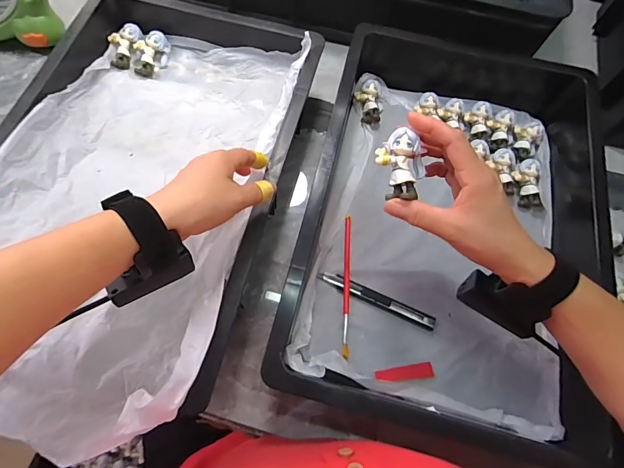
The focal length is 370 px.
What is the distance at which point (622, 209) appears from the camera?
0.48 metres

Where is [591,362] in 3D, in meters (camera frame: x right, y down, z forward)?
(0.215, 0.098, 0.305)

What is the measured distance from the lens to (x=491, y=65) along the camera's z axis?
1.789 ft

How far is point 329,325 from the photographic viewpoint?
43.4 centimetres

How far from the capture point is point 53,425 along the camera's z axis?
31.3 cm

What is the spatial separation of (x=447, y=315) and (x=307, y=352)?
16.6cm

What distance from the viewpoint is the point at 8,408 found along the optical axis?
0.31 meters

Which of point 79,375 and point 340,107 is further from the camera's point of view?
point 340,107

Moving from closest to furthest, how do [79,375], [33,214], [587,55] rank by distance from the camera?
1. [79,375]
2. [33,214]
3. [587,55]

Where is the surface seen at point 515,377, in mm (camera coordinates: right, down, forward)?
(212, 148, 411)

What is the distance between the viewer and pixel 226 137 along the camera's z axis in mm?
453

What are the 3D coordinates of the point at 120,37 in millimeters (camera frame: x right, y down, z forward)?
(-262, -268, 482)

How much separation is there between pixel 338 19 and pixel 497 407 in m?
0.51

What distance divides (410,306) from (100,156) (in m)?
0.40

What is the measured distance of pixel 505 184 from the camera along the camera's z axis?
0.48 metres

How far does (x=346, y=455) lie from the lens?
11.69 inches

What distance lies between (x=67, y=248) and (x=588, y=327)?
37.0cm

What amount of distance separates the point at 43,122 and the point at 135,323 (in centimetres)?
26.4

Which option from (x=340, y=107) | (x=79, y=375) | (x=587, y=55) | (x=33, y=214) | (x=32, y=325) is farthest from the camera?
(x=587, y=55)

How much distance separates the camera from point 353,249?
457 millimetres

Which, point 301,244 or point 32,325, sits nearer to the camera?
point 32,325

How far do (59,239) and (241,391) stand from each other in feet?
0.85

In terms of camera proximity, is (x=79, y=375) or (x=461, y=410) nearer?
(x=79, y=375)
